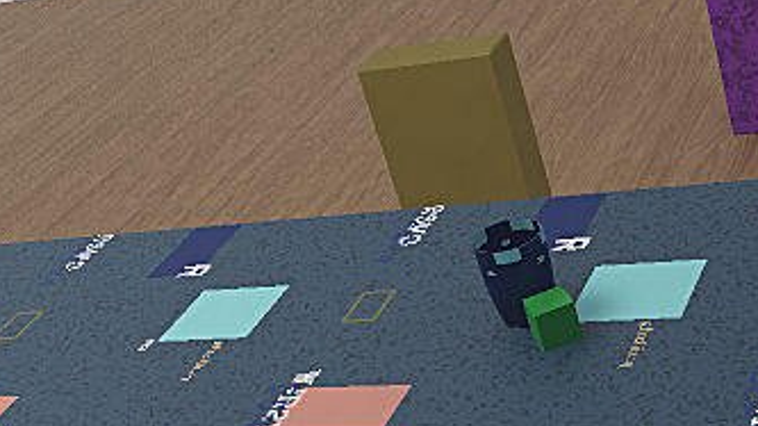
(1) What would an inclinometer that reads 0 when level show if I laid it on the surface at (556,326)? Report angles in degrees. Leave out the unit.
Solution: 90
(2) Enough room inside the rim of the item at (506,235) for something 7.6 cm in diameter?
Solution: No
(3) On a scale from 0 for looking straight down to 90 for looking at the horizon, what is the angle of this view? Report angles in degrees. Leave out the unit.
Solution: 67
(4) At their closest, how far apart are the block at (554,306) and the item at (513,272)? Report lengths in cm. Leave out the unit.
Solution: 0.6
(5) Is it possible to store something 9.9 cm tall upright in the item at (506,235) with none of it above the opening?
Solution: No
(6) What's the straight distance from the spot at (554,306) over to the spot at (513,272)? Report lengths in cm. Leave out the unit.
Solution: 4.1
